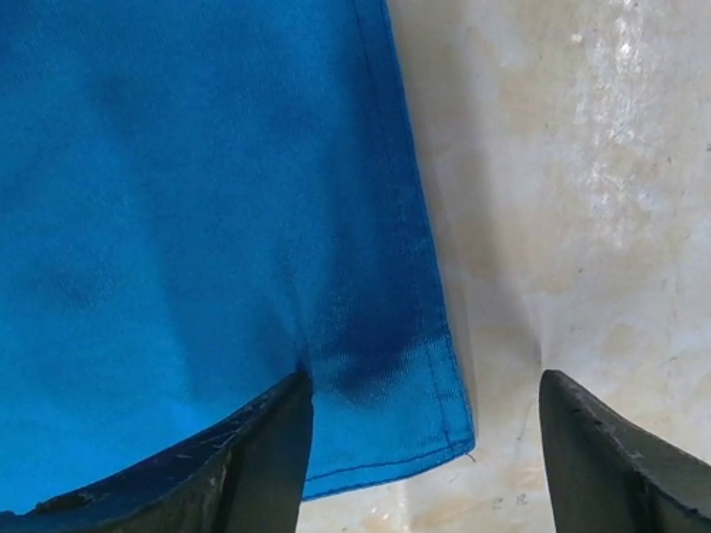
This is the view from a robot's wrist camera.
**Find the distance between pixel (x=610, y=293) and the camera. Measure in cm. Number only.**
13.8

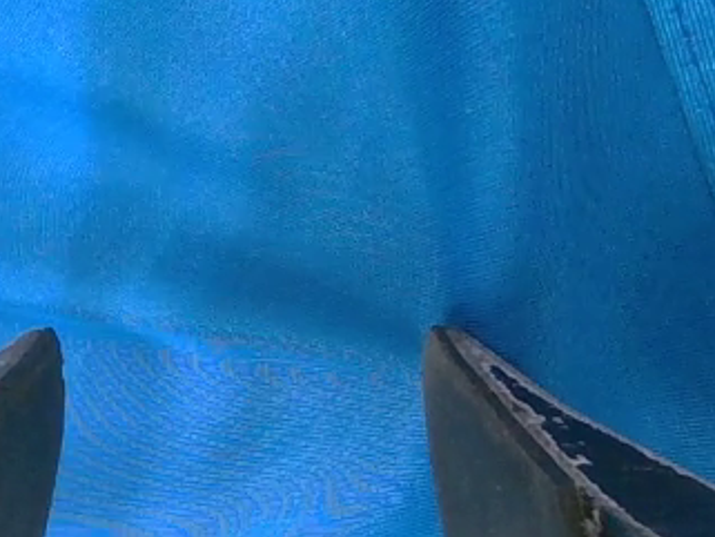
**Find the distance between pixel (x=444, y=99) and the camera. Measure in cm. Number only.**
13.9

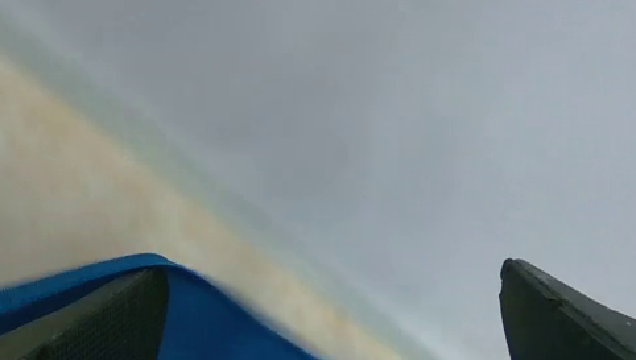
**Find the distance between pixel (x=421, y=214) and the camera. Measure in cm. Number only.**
27.9

